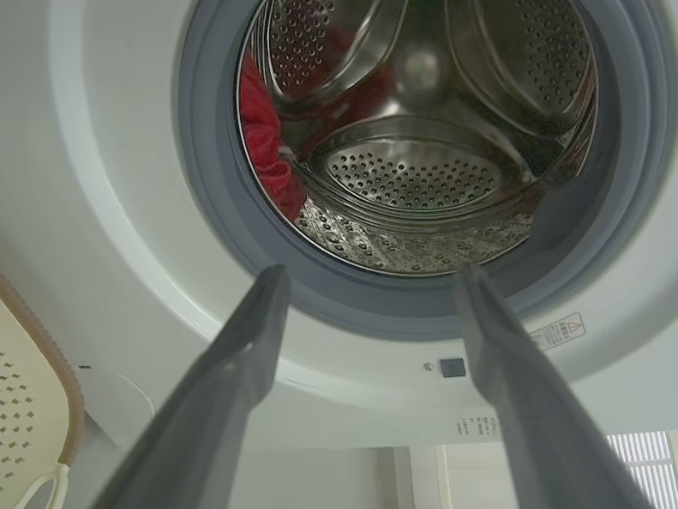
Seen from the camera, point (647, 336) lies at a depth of 12.6 in.
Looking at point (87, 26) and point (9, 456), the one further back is point (9, 456).
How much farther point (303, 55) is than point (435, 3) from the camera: 3.6 in.
